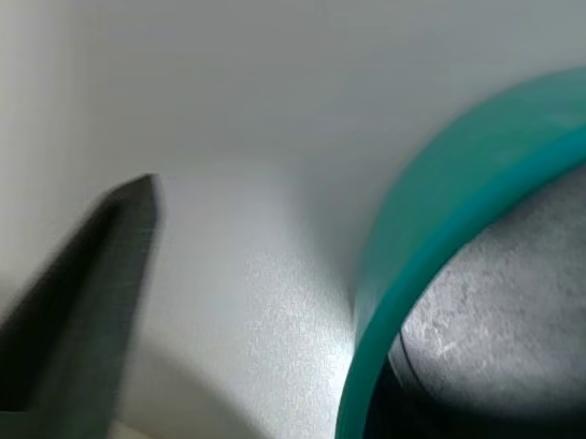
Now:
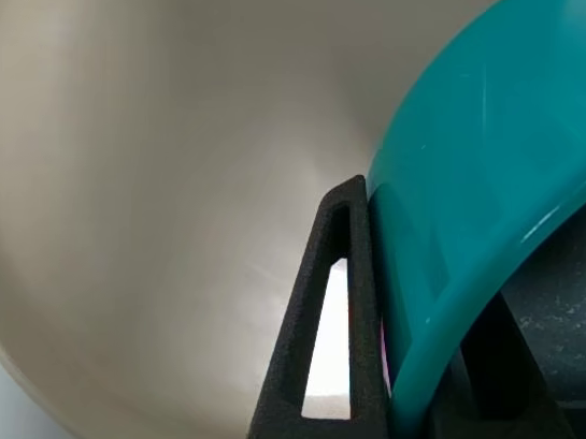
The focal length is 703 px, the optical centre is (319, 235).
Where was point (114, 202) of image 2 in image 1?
out of view
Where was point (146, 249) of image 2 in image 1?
out of view
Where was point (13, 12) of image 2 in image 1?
out of view
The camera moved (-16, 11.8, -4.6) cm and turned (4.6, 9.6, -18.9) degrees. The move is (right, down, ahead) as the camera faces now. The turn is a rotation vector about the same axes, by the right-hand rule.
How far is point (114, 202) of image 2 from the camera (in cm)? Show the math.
Match in image 1: out of view, so can't triangulate
Depth ≈ 21.6 cm
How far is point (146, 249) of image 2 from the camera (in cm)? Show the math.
Match in image 1: out of view, so can't triangulate
Depth ≈ 22.0 cm
